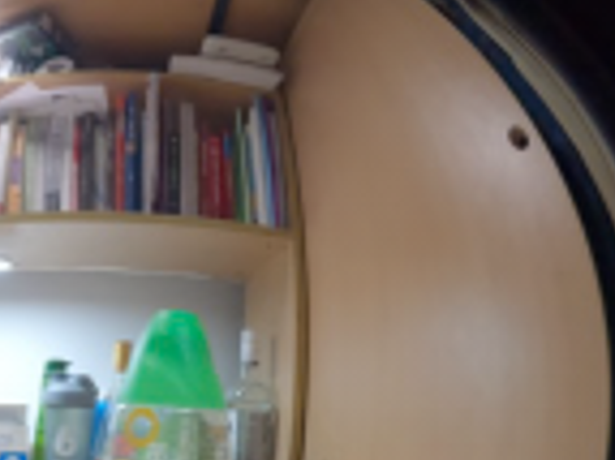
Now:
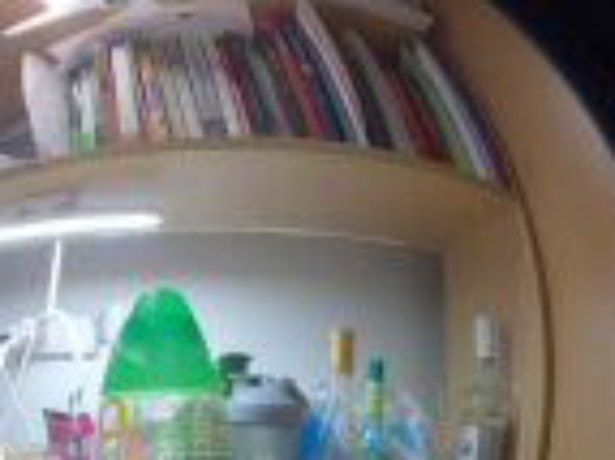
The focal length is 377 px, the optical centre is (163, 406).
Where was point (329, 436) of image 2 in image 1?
[112, 415]
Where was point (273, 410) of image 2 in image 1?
[70, 395]
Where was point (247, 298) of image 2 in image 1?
[82, 320]
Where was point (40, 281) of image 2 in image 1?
out of view
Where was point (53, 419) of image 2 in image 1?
out of view
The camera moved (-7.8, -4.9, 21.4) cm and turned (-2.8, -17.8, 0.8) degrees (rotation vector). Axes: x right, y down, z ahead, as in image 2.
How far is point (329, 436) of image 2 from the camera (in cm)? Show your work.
In image 1: (112, 415)
Lens distortion: too large to triangulate
Depth by eye ≈ 39.6 cm
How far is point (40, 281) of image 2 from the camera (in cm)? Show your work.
In image 1: out of view, so can't triangulate
Depth by eye ≈ 73.0 cm
